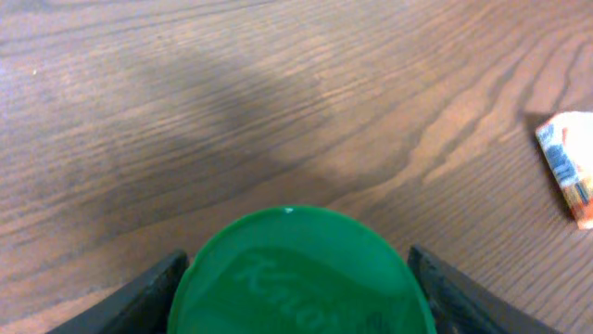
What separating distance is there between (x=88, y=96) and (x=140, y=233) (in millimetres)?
100

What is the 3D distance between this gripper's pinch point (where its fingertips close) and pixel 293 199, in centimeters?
8.7

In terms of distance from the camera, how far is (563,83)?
0.849ft

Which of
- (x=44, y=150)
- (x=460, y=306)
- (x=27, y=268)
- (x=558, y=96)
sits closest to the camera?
(x=460, y=306)

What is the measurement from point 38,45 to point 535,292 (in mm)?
355

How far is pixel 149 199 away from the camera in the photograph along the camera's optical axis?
16.9 cm

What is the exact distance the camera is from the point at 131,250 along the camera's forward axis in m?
0.156

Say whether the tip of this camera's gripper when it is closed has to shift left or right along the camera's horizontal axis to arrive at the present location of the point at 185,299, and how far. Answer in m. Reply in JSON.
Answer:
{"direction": "left", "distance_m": 0.028}

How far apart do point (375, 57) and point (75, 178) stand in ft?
0.736

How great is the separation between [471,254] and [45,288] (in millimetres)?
230

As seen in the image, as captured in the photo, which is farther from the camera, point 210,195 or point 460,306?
point 210,195

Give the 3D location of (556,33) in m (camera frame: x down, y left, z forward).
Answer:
(-0.128, -0.255, 0.289)

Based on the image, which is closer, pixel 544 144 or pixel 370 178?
pixel 370 178

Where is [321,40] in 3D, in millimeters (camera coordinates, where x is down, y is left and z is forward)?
(-101, -23, 243)

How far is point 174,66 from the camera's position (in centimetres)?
21.2

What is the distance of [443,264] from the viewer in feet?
0.253

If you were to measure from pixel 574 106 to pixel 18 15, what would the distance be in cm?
43.5

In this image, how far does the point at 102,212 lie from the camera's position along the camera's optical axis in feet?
0.534

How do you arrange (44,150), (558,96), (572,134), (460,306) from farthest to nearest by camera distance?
(558,96) → (572,134) → (44,150) → (460,306)

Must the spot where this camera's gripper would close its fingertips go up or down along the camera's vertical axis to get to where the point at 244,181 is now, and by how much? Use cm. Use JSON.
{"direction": "up", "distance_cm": 2.5}

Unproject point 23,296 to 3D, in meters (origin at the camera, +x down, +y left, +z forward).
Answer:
(0.062, 0.128, 0.142)

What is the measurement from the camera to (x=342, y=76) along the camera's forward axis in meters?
0.229

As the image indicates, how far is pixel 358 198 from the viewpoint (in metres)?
0.187

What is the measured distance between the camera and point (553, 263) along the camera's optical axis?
0.184 metres

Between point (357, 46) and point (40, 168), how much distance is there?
0.232m

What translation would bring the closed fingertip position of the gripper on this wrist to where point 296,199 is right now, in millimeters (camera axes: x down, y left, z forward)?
(-15, -2, 86)

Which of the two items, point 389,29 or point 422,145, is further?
point 389,29
